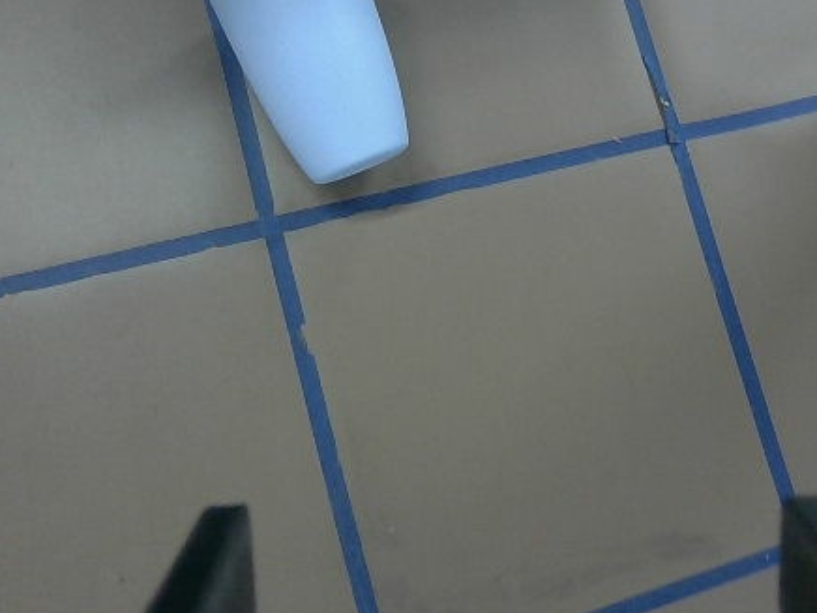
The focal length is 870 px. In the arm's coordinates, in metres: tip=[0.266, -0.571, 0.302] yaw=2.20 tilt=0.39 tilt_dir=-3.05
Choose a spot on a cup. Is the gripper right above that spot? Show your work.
Cup: pixel (298, 17)
Going straight down, the gripper lands at: (359, 453)
Offset right in the picture ~ -0.036 m
Offset up in the picture ~ 0.202 m
Picture right, in the arm's axes = (cos(yaw), sin(yaw)) = (cos(2.20), sin(2.20)) = (-0.589, 0.808)
Picture up, in the arm's axes = (-sin(yaw), cos(yaw)) = (-0.808, -0.589)
Move = offset right * picture right + offset up * picture up = -0.036 * (-0.589, 0.808) + 0.202 * (-0.808, -0.589) = (-0.142, -0.148) m
Target = tip + move = (0.266, -0.571) + (-0.142, -0.148) = (0.124, -0.719) m
Length of the move = sqrt((-0.142)**2 + (-0.148)**2) = 0.205 m
Lined up (within 0.02 m)? 0.205 >= 0.02, so no
